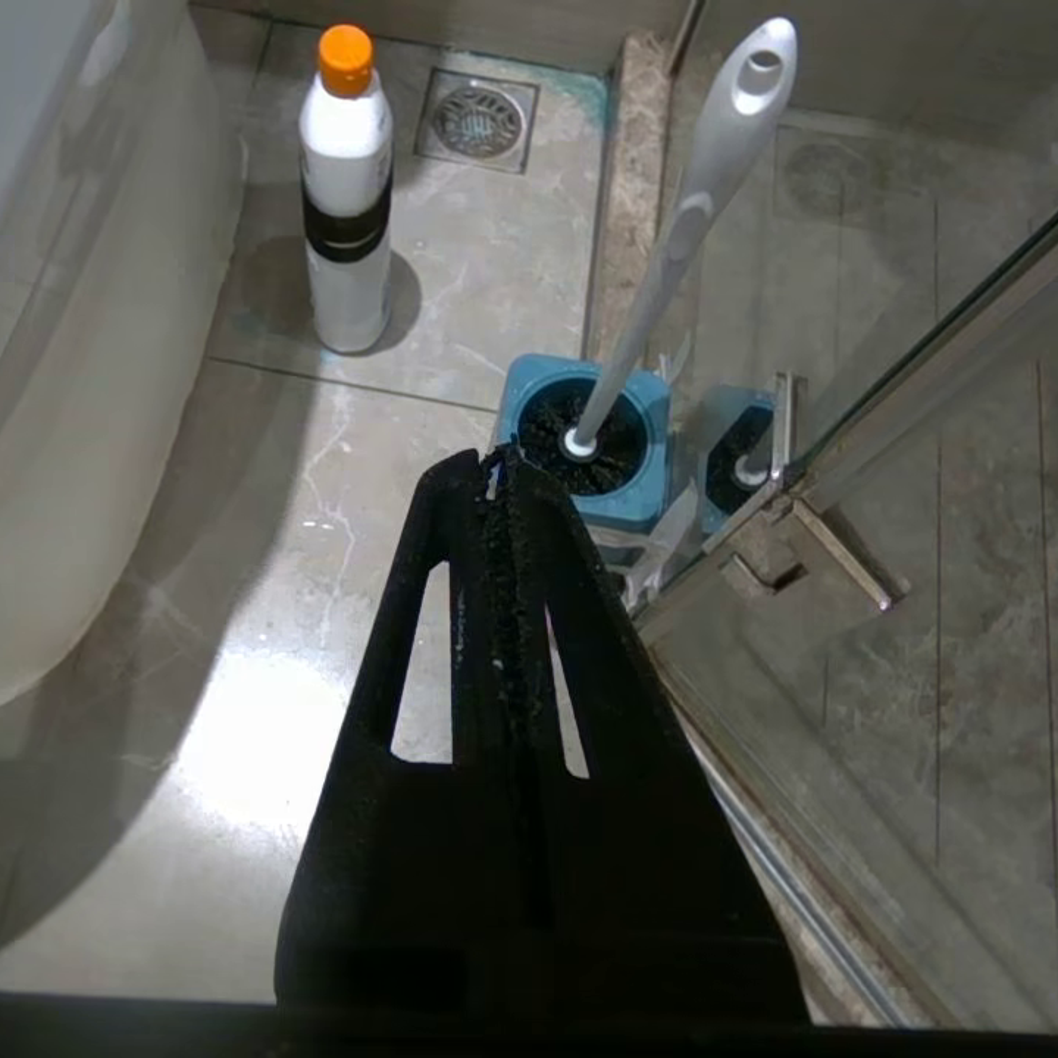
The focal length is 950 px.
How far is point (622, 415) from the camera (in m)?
0.59
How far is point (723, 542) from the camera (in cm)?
45.4
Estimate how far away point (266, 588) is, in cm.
71.1
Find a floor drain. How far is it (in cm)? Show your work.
Pixel: (479, 108)
Edge pixels: (425, 111), (529, 129)
Apparent size = √((529 − 425)² + (129 − 111)²) = 106 px
Real size ≈ 9.6 cm
Distance = focal length × real size ÷ apparent size = 950 × 9.6 ÷ 106 = 86.0 cm
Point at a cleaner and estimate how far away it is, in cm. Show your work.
Pixel: (348, 108)
Edge pixels: (303, 188), (390, 188)
Apparent size = 390 − 303 = 87 px
Real size ≈ 5.6 cm
Distance = focal length × real size ÷ apparent size = 950 × 5.6 ÷ 87 = 61.1 cm
